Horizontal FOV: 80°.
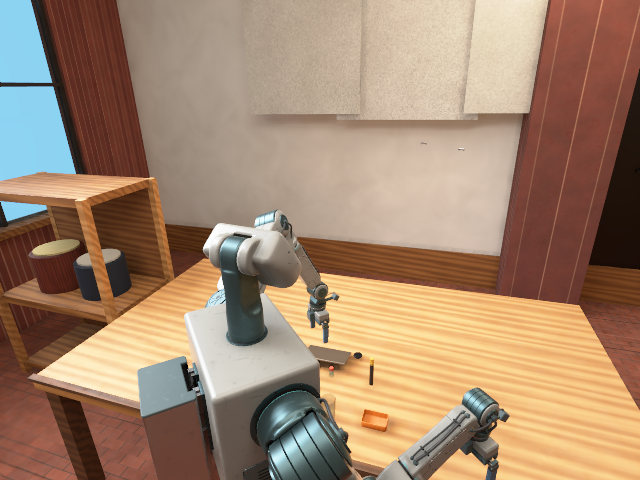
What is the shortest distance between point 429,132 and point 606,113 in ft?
4.172

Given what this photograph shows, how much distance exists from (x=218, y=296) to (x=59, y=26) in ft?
12.093

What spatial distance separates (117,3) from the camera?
3895 mm

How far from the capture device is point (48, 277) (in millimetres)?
2490

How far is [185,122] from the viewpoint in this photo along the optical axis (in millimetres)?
4144

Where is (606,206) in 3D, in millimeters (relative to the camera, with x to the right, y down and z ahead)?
(2404, -281, 3194)

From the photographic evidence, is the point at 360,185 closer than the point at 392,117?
No

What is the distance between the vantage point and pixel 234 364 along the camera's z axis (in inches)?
26.12

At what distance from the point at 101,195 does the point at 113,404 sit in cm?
115.1

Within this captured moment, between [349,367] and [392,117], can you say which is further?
[392,117]

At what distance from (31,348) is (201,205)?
212.6 centimetres

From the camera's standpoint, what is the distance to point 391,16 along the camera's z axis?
2996 millimetres

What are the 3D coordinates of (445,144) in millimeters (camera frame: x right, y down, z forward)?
(1124, -856, 3410)

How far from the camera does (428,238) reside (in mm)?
3768

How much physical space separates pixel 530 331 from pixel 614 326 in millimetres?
1853

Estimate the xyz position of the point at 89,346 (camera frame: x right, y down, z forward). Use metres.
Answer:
(-1.123, 0.519, 1.854)

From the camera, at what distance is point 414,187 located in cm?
363.1

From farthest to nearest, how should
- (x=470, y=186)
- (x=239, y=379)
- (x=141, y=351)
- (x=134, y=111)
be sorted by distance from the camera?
(x=134, y=111) → (x=470, y=186) → (x=141, y=351) → (x=239, y=379)

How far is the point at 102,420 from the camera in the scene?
233.6cm

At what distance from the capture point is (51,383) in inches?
63.16

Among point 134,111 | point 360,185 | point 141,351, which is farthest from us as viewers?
point 134,111

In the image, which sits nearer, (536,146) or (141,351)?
(141,351)

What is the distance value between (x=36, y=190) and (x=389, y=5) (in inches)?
109.69
